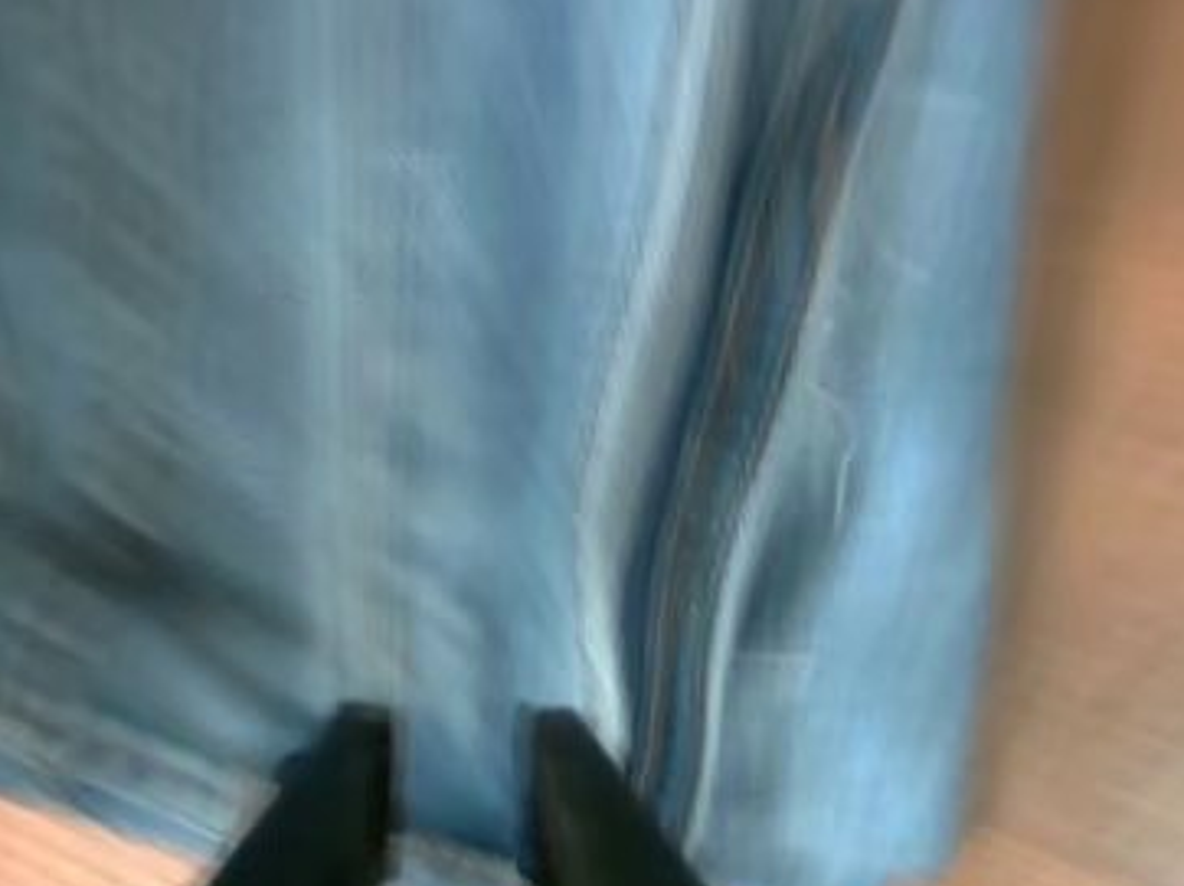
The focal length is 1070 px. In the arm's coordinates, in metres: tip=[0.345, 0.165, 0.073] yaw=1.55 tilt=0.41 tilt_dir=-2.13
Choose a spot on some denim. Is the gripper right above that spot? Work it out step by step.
Denim: at (318, 184)
Spot straight below the gripper: (626, 498)
Gap right in the image ≈ -0.052 m
Gap up in the image ≈ 0.046 m
Image right, in the arm's axes = (cos(yaw), sin(yaw)) = (cos(1.55), sin(1.55)) = (0.021, 1.000)
Image up, in the arm's axes = (-sin(yaw), cos(yaw)) = (-1.000, 0.021)
Move = gap right * image right + gap up * image up = -0.052 * (0.021, 1.000) + 0.046 * (-1.000, 0.021) = (-0.047, -0.051) m
Goal = tip + move = (0.345, 0.165) + (-0.047, -0.051) = (0.298, 0.114) m
Length of the move = sqrt((-0.047)^2 + (-0.051)^2) = 0.069 m
Lined up (within 0.02 m)? 0.069 >= 0.02, so no
